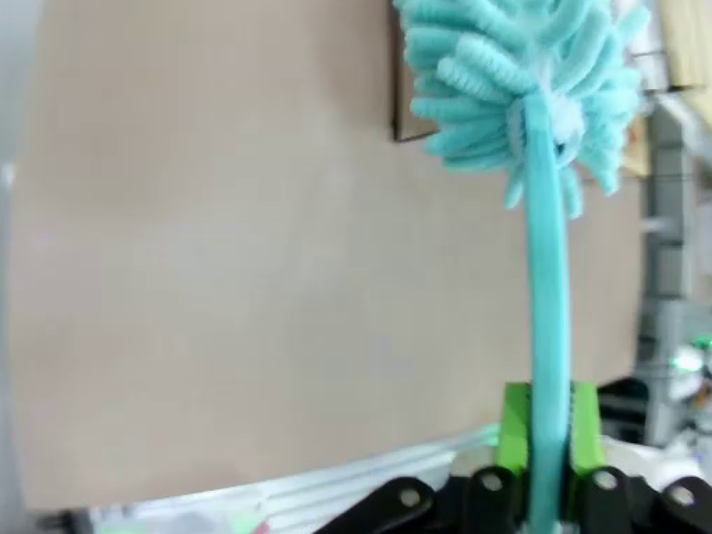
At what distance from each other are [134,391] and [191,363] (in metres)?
0.066

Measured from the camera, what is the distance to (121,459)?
40.1 cm

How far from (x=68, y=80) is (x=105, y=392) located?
280 mm

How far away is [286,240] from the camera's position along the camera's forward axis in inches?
22.23

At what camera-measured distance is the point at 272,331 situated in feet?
1.785

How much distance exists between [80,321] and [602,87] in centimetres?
40.7

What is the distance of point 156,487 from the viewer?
425mm

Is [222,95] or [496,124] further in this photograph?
[222,95]

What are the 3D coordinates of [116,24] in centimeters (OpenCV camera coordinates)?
(-22.8, -23.8, 41.0)

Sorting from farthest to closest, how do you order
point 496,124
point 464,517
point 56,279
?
point 56,279 → point 496,124 → point 464,517

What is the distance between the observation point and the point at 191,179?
473 millimetres

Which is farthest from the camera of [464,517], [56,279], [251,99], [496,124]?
[251,99]

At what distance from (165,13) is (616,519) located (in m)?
0.543

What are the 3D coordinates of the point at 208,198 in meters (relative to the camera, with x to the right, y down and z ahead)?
(-0.147, -0.069, 0.486)

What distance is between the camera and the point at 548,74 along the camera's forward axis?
0.476 feet

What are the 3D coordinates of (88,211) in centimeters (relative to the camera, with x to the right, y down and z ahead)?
(-23.0, -5.1, 39.1)

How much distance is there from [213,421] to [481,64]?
445 millimetres

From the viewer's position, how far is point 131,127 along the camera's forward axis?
423mm

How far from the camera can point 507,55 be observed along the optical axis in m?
0.149

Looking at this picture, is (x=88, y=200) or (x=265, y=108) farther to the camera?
(x=265, y=108)

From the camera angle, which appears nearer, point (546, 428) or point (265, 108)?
point (546, 428)

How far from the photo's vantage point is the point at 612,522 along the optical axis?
0.084 metres

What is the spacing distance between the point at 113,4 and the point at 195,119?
5.85 inches
